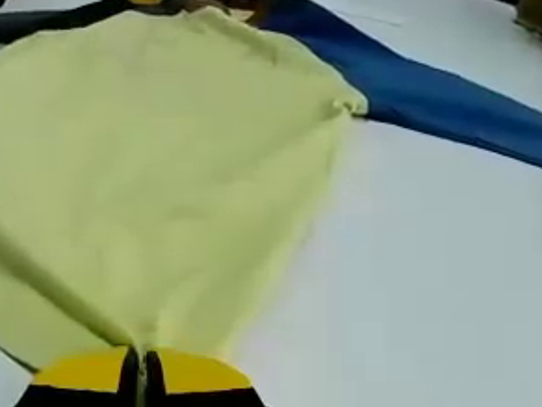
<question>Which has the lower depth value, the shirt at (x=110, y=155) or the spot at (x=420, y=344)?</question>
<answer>The spot at (x=420, y=344).</answer>
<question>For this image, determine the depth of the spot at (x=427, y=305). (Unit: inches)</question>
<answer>6.0 inches.</answer>
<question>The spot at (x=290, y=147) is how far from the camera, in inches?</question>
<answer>8.3 inches.</answer>
